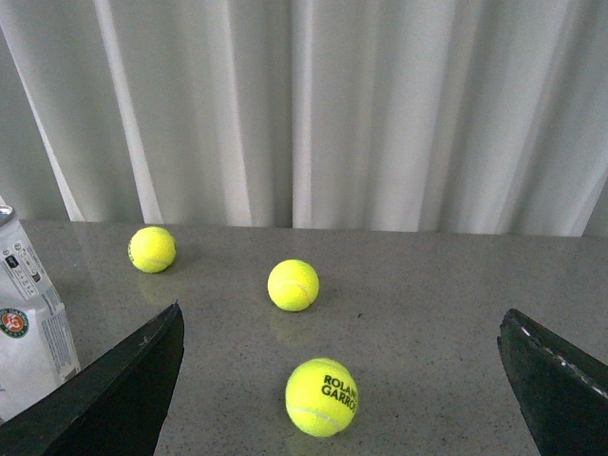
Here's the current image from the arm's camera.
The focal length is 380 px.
- the can seen at (39, 360) separation from fingertips: 32 cm
